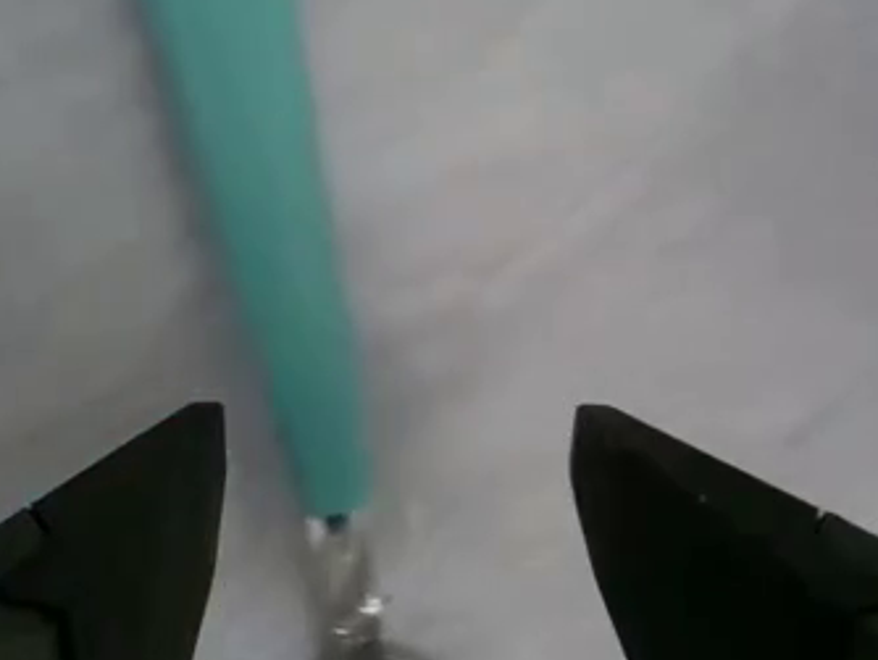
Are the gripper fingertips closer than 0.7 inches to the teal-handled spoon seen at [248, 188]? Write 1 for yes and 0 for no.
0

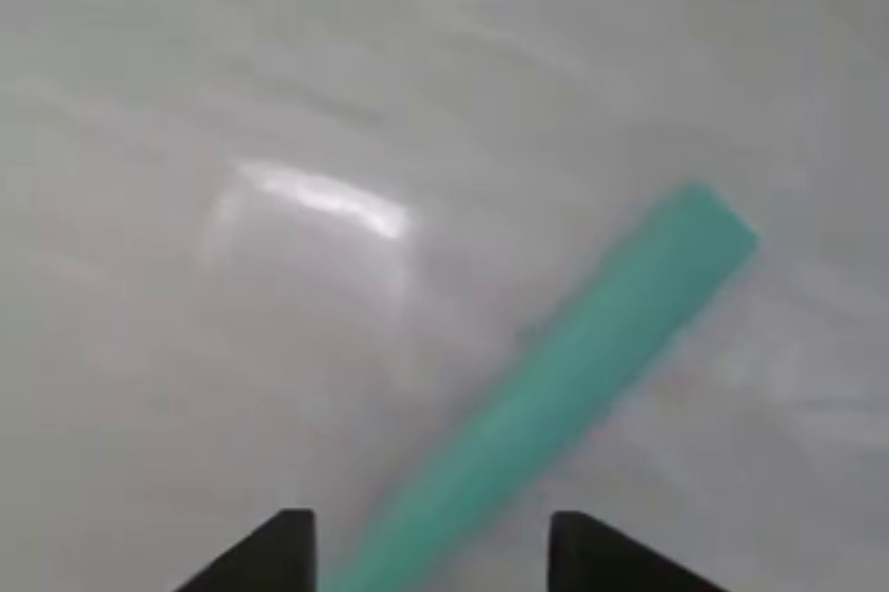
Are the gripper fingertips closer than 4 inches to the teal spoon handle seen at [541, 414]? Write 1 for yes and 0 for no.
1

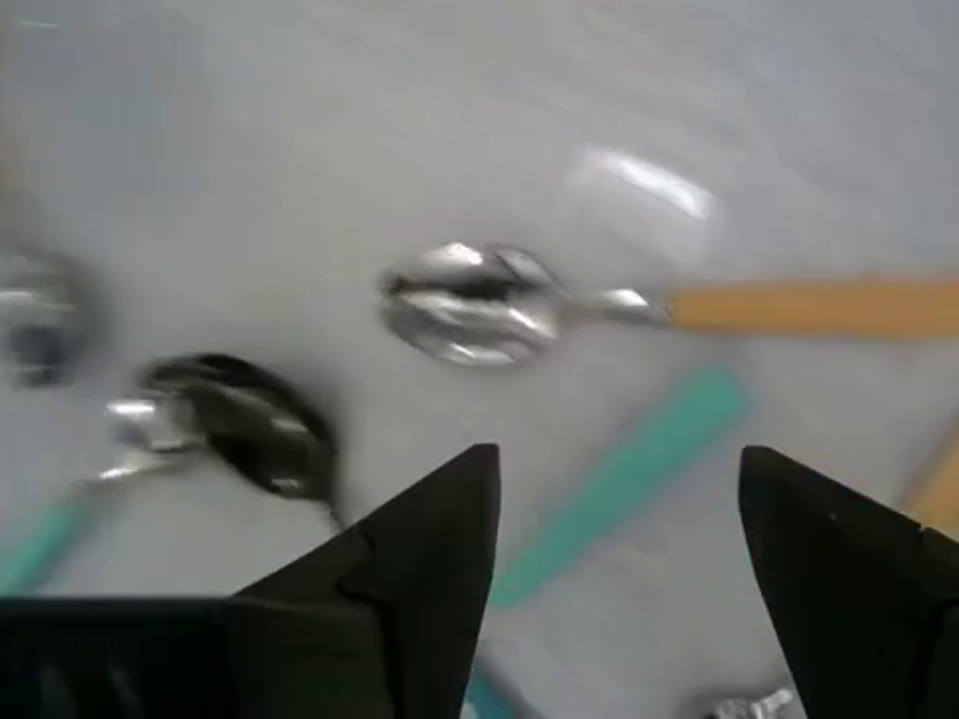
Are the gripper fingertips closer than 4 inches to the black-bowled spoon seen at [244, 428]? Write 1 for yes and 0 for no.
0

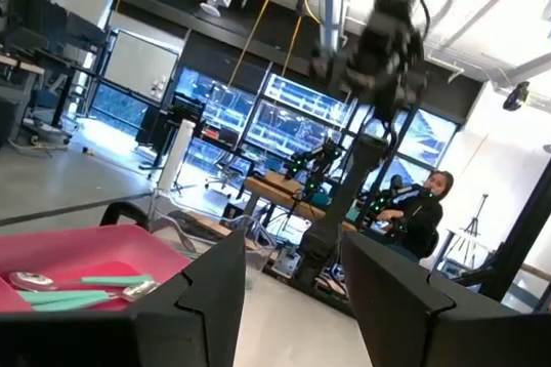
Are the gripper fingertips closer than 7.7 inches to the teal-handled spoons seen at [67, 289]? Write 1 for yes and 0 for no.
0

